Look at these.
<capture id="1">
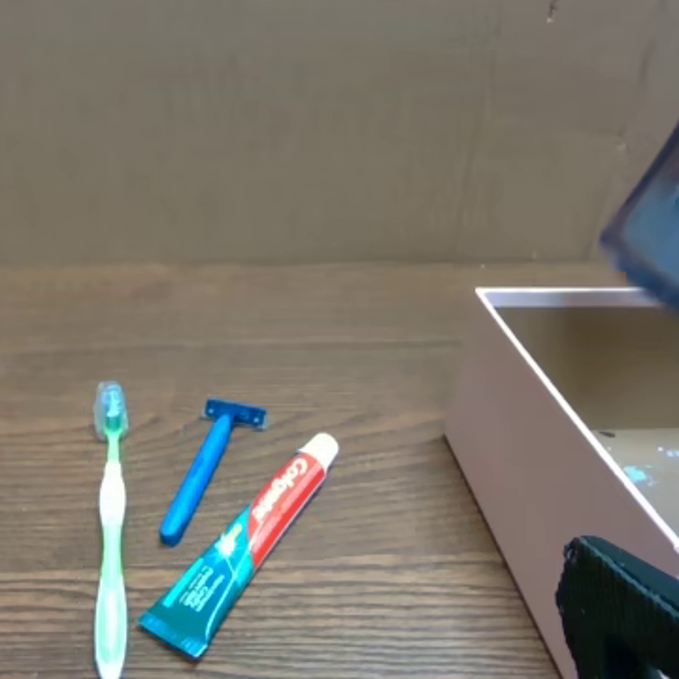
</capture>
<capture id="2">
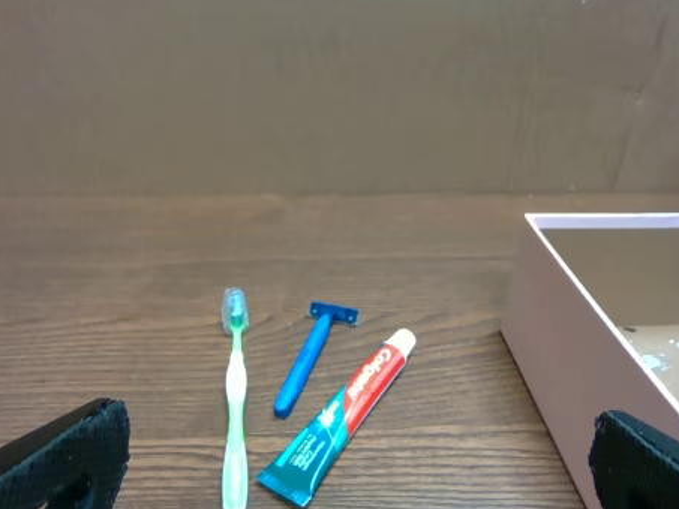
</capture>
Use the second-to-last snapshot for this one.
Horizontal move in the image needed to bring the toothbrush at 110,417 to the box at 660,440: right.
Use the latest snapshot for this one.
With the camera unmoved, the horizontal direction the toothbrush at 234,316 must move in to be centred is right.
